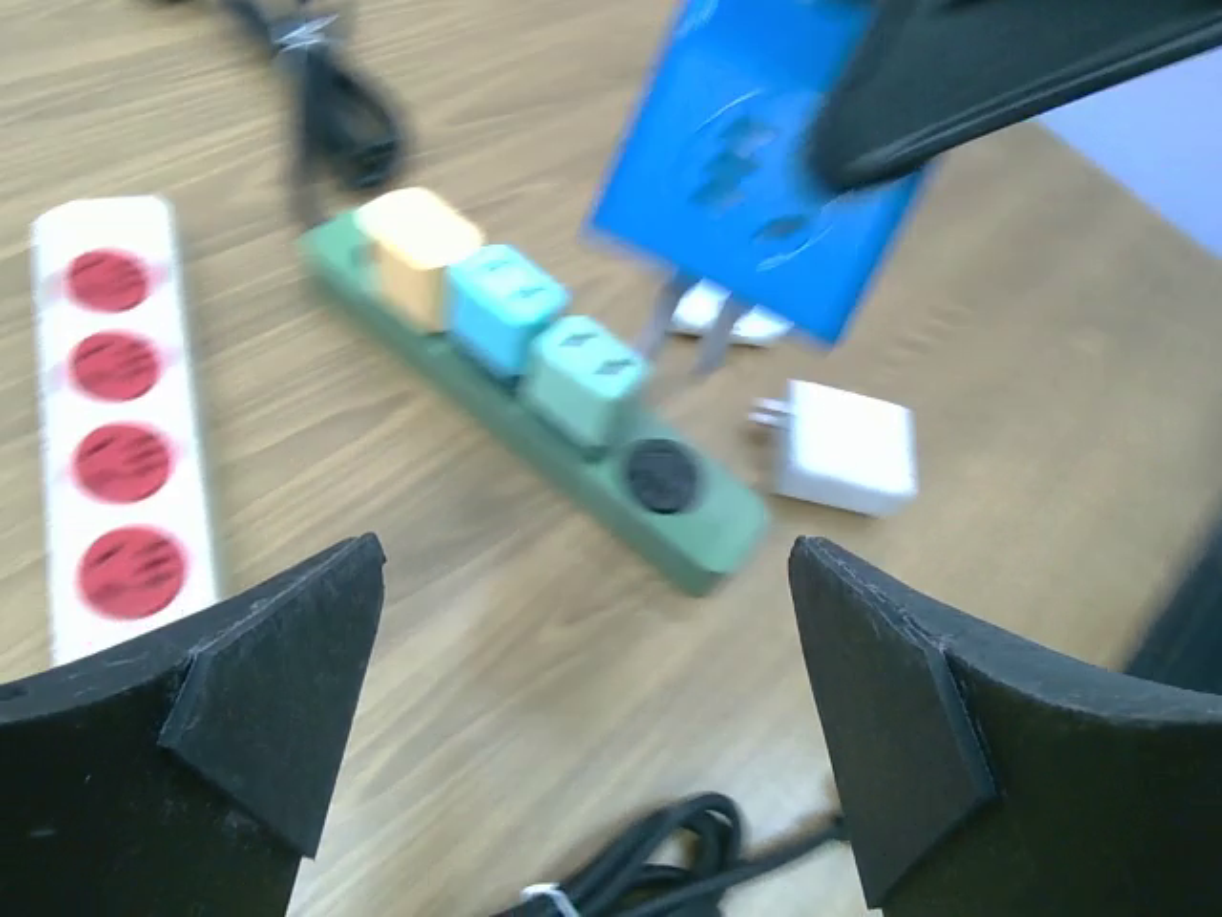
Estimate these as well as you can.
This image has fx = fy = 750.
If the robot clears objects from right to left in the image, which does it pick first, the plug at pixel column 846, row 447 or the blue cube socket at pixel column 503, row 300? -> the plug
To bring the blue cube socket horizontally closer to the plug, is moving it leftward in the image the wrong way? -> yes
